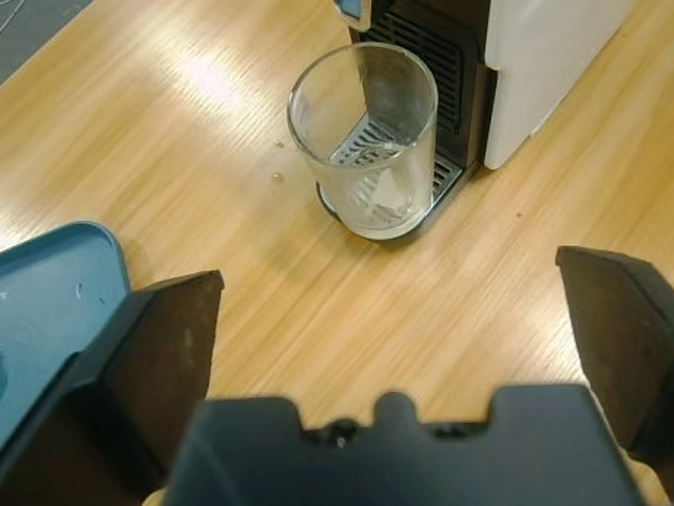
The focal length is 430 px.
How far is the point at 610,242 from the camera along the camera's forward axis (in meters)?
0.270

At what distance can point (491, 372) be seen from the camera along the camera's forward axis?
0.254m

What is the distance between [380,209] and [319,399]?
125 millimetres

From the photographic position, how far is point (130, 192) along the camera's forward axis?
367 millimetres

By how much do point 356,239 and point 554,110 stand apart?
0.176 m

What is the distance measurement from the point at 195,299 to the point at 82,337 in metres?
0.263

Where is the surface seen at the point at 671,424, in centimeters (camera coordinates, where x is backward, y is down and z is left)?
(-7.0, 3.1, -6.1)

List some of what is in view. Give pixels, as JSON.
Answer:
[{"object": "glass", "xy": [363, 136]}]

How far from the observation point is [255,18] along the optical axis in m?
0.415

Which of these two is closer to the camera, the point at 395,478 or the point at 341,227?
the point at 395,478

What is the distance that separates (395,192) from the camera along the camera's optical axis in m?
0.242

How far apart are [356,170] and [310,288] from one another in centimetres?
11.0

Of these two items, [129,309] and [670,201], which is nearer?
[129,309]

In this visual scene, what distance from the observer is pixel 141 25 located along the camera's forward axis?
17.32 inches

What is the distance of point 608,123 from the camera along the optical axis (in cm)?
30.4

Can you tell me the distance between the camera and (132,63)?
423mm

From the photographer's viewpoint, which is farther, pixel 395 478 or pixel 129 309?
pixel 129 309

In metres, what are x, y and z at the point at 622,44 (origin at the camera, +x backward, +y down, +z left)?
(-0.328, -0.160, -0.219)
